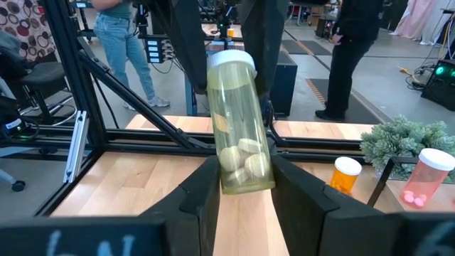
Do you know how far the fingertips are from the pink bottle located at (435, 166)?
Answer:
About 8 in.
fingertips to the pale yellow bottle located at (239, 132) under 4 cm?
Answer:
Yep
